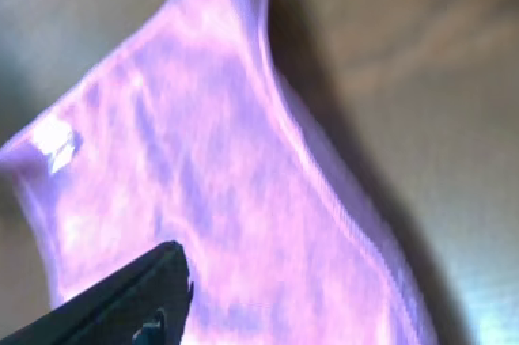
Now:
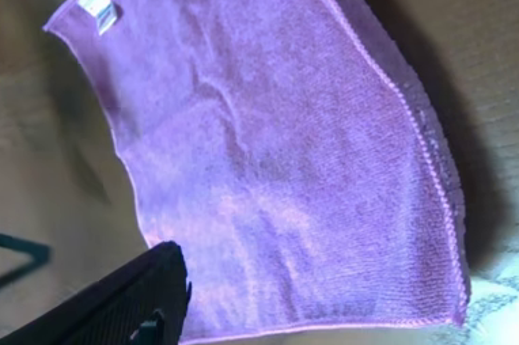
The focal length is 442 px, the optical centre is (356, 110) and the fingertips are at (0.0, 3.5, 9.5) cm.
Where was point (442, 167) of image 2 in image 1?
[420, 325]
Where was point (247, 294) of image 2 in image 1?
out of view
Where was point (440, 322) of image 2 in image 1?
out of view
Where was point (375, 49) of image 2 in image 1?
[350, 202]
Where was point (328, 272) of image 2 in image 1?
out of view
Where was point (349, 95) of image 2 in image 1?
[325, 244]
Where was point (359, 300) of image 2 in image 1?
out of view
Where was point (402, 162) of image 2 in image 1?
[378, 313]
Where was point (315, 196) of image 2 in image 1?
out of view
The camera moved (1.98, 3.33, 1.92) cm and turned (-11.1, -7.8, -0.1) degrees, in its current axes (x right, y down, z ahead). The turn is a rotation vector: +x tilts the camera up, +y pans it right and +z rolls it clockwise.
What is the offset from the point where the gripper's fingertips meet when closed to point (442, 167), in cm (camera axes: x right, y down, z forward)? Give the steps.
In image 1: (420, 325)
Lens distortion: small
Corrected for the turn = (420, 325) rotated by (11.1, 7.8, 0.1) degrees = (476, 232)
Shift in y = 232 − 167 = 65 px
Pixels from centre = 232 − 110 = 122 px
Depth = (focal length × move down − pixels from centre × move ahead) / shift = (442 × 3.33 − 122 × 1.92) / 65 = (1471.86 − 234.24) / 65 = 1237.62 / 65 = 19.0 cm
Right of the camera = (x − centre x) × depth / focal length = (442 − 356) × 19.0 / 442 = 3.7 cm
Down from the camera = (y − centre y) × depth / focal length = (167 − 110) × 19.0 / 442 = 2.5 cm
From the fingertips = (right, down, depth) − fingertips = (3.7, 2.5, 19.0) − (0.0, 3.5, 9.5) = (3.7, -1.0, 9.5) cm
Would closing now pinch that exact spot? no
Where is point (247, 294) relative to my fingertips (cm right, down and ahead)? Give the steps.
In image 1: out of view, so can't triangulate
Estimated depth ≈ 29.4 cm
Right of the camera = (x − centre x) × depth / focal length = (247 − 356) × 29.4 / 442 = -7.3 cm
Down from the camera = (y − centre y) × depth / focal length = (294 − 110) × 29.4 / 442 = 12.2 cm
From the fingertips = (right, down, depth) − fingertips = (-7.3, 12.2, 29.4) − (0.0, 3.5, 9.5) = (-7.3, 8.7, 19.9) cm
Would closing now pinch that exact spot? no
